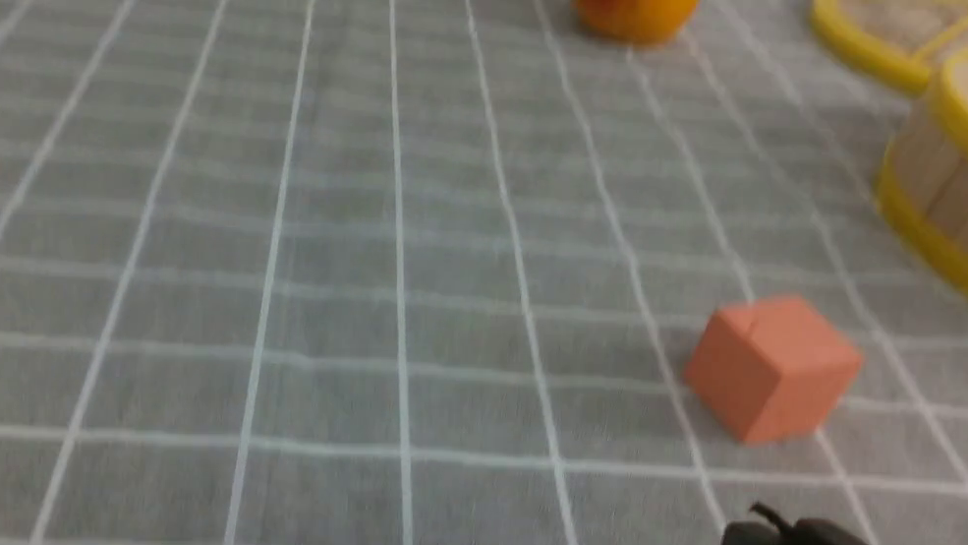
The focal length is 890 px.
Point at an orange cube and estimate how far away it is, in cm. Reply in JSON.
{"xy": [772, 366], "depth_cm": 27.8}
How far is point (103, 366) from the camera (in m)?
0.27
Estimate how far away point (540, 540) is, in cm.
25.2
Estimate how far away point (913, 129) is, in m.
0.43
